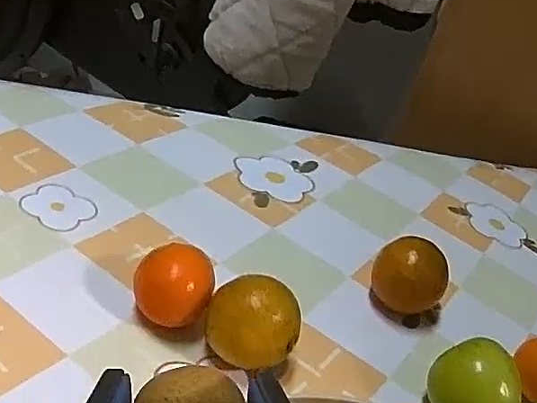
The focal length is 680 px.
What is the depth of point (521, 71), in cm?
64.5
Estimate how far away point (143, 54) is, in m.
1.144
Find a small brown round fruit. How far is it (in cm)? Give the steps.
Location: (407, 274)
Edge pixels: (392, 310), (428, 239)
Size in the image = sqrt((428 - 392)^2 + (310 - 239)^2) = 80 px
Real size: about 4.4 cm
Distance from the camera = focal length * real size / size in the image = 680 * 4.4 / 80 = 37.4 cm
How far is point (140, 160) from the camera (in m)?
0.434
